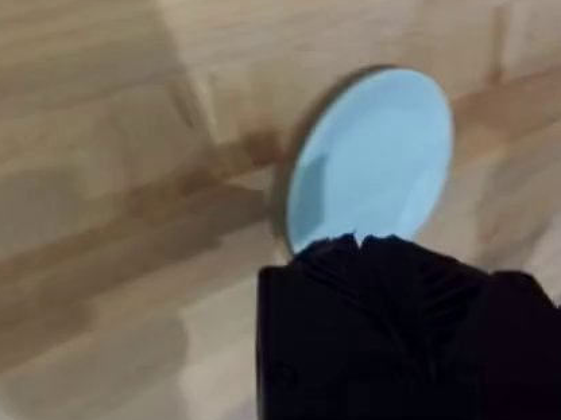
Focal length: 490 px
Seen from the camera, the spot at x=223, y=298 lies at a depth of 0.231 metres.
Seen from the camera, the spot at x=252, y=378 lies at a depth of 0.270 metres.
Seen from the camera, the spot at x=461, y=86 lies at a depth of 0.283 metres.
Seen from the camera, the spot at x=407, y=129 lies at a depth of 0.258 metres.
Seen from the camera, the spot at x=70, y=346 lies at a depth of 0.189 metres.
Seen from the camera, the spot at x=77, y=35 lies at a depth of 0.148 metres.
